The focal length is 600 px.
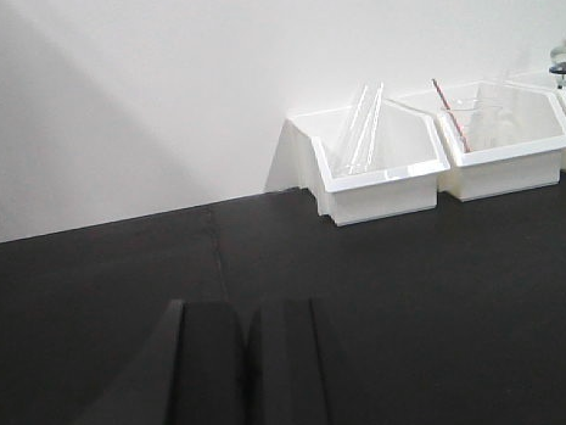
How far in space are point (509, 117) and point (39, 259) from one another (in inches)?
26.51

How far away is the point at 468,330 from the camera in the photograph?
49.6cm

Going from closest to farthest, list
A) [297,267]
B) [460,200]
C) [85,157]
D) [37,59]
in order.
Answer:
1. [297,267]
2. [460,200]
3. [37,59]
4. [85,157]

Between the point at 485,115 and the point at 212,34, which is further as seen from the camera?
the point at 485,115

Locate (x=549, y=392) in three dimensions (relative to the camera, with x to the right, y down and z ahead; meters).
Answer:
(0.174, 0.118, 0.415)

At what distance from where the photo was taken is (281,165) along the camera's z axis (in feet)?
3.060

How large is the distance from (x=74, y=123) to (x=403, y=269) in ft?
1.719

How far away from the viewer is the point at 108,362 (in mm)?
529

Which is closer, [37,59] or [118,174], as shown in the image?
[37,59]

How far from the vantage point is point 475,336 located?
0.487 metres

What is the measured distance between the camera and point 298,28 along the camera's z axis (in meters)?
0.873

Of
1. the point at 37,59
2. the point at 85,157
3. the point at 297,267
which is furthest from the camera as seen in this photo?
the point at 85,157

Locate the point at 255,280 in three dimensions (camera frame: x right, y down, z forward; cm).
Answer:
(-3.0, 7.2, 64.0)

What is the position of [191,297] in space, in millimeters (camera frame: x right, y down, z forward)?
(-95, 89, 623)

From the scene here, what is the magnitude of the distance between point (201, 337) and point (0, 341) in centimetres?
57.2

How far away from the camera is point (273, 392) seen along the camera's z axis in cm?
8.8

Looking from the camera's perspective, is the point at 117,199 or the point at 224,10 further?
the point at 117,199

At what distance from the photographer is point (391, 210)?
0.751 metres

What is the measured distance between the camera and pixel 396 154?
85.2 cm

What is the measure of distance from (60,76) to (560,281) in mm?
678

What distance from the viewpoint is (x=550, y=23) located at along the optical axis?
36.97 inches

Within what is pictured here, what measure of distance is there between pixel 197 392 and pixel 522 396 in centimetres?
38.0

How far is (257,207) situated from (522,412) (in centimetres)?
52.1
